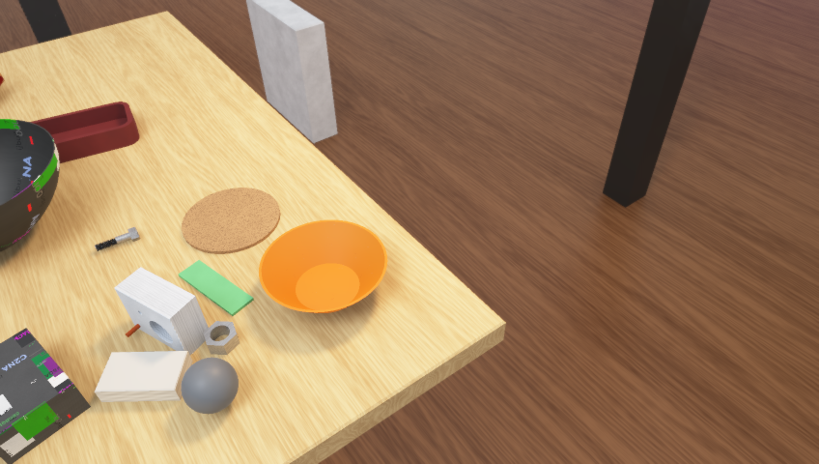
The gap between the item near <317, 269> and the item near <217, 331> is 40 mm.
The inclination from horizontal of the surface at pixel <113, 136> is 90°.
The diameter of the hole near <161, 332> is 27 mm.
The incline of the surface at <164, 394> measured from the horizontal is 89°.
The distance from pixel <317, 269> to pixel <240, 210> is 130 mm.
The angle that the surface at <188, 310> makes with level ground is 90°.
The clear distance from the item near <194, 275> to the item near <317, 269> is 29 mm.
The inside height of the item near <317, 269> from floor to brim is 33 mm.
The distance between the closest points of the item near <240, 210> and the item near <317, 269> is 52 mm.
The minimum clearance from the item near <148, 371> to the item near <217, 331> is 15 mm.
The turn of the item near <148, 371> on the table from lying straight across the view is 1°.
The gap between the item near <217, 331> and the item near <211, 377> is 23 mm.
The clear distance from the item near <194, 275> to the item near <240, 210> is 13 mm.
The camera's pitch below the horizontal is 43°.
